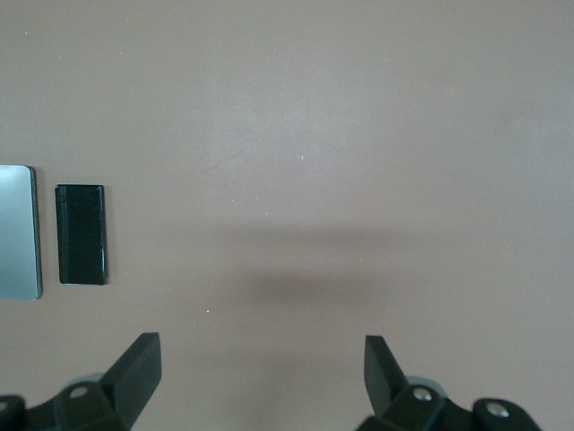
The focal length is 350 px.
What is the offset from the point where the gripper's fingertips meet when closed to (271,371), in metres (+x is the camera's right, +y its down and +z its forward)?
(-0.019, 0.194, 0.404)

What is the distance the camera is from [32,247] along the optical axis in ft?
1.76

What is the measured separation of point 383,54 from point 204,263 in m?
0.41

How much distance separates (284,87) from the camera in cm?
50.9

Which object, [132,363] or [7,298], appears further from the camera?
[7,298]

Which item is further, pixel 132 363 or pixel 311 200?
pixel 311 200

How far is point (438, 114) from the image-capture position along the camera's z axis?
1.679ft

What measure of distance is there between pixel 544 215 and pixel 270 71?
1.546ft

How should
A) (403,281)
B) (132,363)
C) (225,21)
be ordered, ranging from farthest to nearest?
(403,281), (225,21), (132,363)

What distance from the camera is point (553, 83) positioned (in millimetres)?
504

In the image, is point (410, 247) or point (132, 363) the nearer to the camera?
point (132, 363)

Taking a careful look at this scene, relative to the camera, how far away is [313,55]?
503 mm

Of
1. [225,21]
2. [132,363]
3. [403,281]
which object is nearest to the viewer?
[132,363]

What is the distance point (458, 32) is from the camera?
19.53 inches

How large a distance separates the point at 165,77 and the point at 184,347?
421mm

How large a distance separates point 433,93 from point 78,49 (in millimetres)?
526

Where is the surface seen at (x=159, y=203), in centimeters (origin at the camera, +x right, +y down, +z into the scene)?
(-20.0, -2.1, 53.3)

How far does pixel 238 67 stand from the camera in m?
0.51

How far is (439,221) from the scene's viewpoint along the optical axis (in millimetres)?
533

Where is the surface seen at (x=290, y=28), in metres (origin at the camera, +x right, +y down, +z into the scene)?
(0.001, -0.272, 0.498)

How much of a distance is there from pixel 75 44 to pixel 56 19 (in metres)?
0.04

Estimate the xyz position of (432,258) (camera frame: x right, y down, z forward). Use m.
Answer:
(0.224, 0.064, 0.540)

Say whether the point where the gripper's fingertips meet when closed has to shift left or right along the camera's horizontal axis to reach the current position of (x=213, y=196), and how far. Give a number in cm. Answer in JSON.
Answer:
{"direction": "left", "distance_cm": 10.6}

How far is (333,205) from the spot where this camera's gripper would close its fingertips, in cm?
38.3

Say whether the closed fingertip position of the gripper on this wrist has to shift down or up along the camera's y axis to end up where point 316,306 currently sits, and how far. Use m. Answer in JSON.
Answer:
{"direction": "down", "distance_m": 0.083}

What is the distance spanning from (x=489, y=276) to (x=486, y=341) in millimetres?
110

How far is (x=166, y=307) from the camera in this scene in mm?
555
